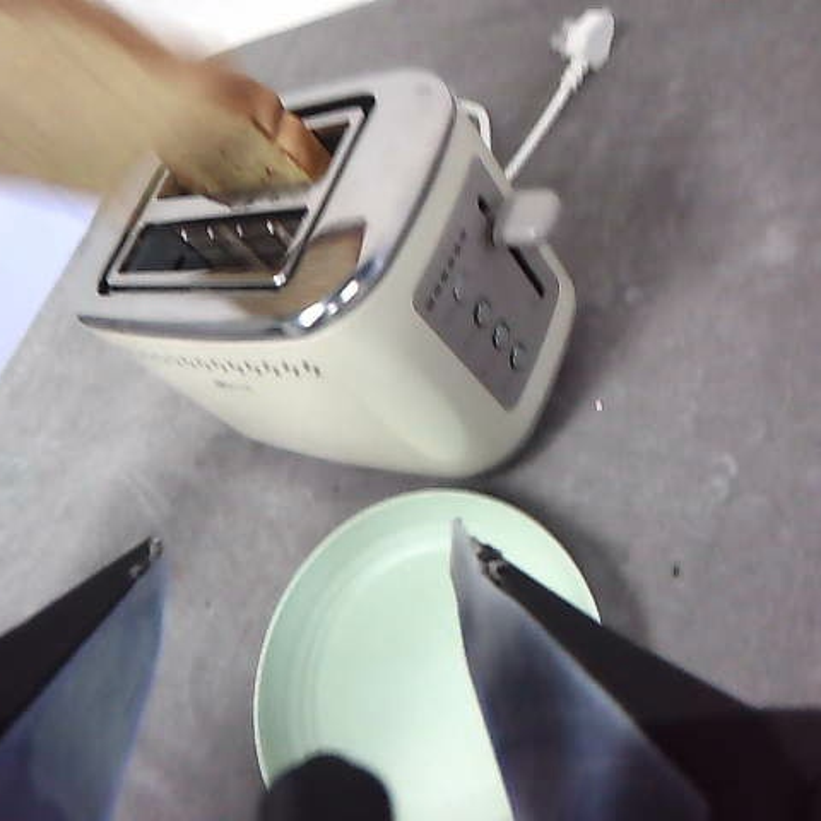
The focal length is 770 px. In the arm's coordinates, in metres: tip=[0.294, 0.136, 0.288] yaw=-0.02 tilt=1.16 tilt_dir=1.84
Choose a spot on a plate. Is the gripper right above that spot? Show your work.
Plate: at (411, 659)
Where the gripper would land: below the picture
Offset right in the picture ≈ -0.107 m
Offset up in the picture ≈ 0.095 m
Picture right, in the arm's axes = (cos(yaw), sin(yaw)) = (cos(-0.02), sin(-0.02)) = (1.000, -0.020)
Picture up, in the arm's axes = (-sin(yaw), cos(yaw)) = (0.020, 1.000)
Move = offset right × picture right + offset up × picture up = -0.107 × (1.000, -0.020) + 0.095 × (0.020, 1.000) = (-0.105, 0.097) m
New position = tip + move = (0.294, 0.136) + (-0.105, 0.097) = (0.189, 0.233) m
Distance to move = √((-0.105)² + 0.097²) = 0.143 m
Lined up (within 0.02 m)? 0.143 ≥ 0.02, so no
